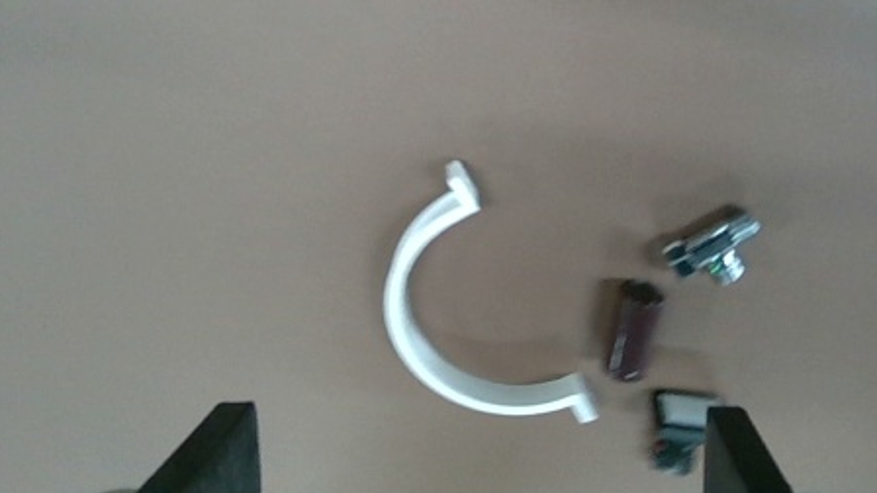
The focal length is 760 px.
end effector tip to the curved white clip distance - 29.6 cm
